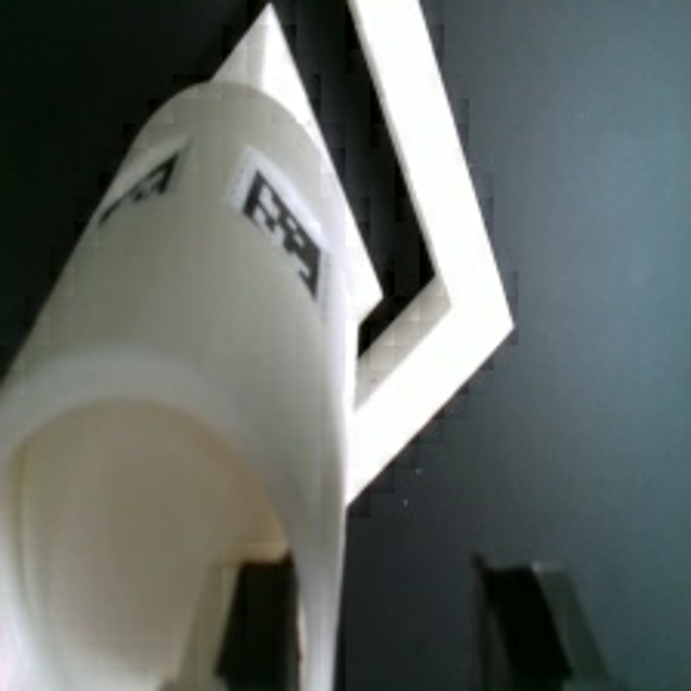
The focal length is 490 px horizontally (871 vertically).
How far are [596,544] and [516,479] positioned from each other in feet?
0.174

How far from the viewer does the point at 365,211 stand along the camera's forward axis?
0.222 metres

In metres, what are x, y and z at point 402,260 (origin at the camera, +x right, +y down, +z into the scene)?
(0.024, -0.021, 0.227)

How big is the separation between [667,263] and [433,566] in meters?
0.144

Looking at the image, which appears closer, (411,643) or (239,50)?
(239,50)

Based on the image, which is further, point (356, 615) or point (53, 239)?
point (356, 615)

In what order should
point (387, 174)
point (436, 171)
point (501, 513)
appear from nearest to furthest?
point (436, 171)
point (387, 174)
point (501, 513)

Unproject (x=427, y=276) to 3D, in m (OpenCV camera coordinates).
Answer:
(0.036, -0.017, 0.229)

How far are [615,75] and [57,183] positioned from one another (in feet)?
0.811

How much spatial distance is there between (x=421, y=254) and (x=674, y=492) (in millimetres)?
162

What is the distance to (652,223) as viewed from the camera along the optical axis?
9.27 inches

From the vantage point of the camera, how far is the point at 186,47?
0.667 ft

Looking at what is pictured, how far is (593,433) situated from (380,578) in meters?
0.118

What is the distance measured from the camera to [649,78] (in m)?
0.223

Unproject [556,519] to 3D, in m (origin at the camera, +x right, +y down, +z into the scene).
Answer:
(0.110, 0.054, 0.261)

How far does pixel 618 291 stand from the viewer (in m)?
0.240

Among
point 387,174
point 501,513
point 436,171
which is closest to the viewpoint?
point 436,171

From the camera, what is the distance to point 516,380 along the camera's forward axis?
244 millimetres

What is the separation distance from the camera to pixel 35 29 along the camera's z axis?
197 mm

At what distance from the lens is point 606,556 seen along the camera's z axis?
0.267 metres

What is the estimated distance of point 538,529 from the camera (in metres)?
0.261
